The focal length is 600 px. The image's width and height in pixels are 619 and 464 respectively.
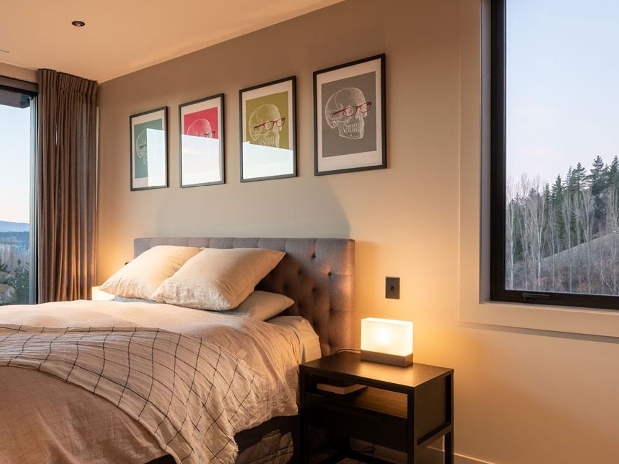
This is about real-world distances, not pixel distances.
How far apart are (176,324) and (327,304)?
3.03ft

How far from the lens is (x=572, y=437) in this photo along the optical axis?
2832 mm

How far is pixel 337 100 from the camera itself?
3501mm

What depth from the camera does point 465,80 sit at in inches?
123

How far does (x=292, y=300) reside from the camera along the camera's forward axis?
3375 millimetres

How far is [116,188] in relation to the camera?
4.59 metres

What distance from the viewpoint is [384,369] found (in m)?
2.83

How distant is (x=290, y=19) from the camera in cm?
371

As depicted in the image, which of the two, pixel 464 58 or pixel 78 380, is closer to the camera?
pixel 78 380

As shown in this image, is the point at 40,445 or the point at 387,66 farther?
the point at 387,66

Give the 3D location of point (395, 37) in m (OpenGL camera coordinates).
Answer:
(0.38, 0.96, -3.35)

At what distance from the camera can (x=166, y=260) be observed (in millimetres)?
3565

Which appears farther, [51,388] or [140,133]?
[140,133]

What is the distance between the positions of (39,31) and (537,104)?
277cm

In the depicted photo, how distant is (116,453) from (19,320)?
1.00 m

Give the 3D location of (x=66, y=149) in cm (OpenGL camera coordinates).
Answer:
(-187, 65, -442)

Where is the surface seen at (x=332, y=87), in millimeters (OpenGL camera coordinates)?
(81, 776, -3517)

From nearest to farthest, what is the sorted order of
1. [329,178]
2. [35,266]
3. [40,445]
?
[40,445] < [329,178] < [35,266]

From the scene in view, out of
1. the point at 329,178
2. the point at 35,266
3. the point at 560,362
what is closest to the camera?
the point at 560,362

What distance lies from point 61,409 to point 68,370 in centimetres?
16

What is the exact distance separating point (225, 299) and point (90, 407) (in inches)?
51.5

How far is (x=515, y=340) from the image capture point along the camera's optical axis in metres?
2.98

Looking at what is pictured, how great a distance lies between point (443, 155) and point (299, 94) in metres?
0.94
